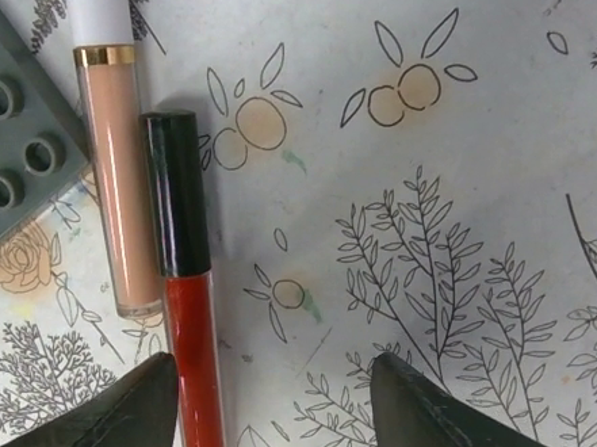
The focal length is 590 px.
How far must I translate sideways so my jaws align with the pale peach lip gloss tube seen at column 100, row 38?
38 mm left.
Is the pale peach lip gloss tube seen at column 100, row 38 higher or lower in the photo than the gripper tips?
Higher.
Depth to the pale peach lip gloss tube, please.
129 mm.
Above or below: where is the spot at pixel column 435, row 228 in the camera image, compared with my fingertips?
Above.
